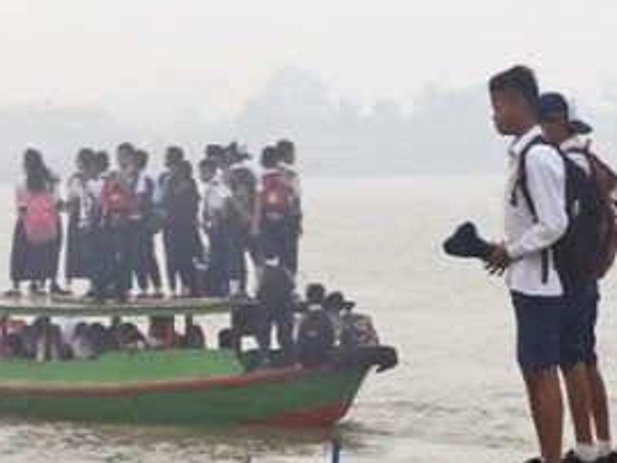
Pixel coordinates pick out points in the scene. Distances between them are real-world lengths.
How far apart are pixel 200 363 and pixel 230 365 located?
1.04 feet

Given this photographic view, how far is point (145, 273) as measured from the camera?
32.2m

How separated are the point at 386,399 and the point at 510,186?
25540 mm

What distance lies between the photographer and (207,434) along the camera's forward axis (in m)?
29.8

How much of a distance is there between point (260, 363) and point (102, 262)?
10.3ft

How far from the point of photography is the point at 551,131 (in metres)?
13.6

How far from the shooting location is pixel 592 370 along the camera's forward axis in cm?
1346

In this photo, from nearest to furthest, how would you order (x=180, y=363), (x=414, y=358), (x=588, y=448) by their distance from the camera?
(x=588, y=448) → (x=180, y=363) → (x=414, y=358)

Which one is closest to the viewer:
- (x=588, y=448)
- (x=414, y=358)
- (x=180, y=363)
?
(x=588, y=448)

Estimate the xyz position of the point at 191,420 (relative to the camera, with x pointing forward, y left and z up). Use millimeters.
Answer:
(29826, 1198, -1938)

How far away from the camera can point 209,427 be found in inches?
1176

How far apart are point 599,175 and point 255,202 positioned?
17770 mm

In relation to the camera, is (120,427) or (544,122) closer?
(544,122)

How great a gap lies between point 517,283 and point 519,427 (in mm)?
21921

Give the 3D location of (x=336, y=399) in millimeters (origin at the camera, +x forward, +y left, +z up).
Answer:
(29960, -283, -1732)

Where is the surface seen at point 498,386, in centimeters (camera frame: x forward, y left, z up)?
(4112, -268, -218)

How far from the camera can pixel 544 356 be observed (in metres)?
12.8

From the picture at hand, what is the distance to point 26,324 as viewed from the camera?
104 ft

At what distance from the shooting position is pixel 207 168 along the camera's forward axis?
1253 inches

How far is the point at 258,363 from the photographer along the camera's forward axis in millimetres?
29672

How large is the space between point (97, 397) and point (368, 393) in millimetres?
9480

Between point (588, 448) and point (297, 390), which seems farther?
point (297, 390)

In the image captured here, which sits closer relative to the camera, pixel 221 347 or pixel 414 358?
pixel 221 347
